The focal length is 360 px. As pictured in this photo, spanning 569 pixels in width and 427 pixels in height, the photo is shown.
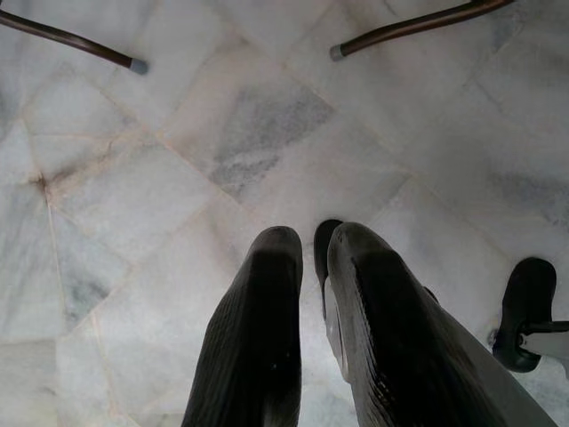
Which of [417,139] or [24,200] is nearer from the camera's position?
[417,139]

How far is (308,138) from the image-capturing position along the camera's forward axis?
66.9 cm

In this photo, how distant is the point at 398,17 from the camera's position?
659mm

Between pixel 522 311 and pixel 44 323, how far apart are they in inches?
35.78

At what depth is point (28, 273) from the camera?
28.63 inches

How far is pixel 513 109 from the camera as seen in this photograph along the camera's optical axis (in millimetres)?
641

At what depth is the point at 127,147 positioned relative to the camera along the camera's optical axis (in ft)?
2.322

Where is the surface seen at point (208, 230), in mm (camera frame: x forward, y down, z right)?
(687, 37, -150)

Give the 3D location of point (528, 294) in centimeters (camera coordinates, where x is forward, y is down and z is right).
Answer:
(61.8, 14.6, 42.2)

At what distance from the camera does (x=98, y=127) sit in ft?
2.349

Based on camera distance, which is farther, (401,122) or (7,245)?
(7,245)

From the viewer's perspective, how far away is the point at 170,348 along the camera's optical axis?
2.278 ft

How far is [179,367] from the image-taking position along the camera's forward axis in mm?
692

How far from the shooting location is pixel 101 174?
71.3 cm

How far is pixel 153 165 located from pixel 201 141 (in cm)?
10.7

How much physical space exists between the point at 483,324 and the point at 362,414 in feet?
2.225

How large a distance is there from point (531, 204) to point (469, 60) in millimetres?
281

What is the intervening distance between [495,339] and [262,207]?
19.01 inches

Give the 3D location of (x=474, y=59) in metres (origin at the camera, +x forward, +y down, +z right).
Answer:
(0.647, -0.278, 0.342)

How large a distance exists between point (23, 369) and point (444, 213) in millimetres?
888
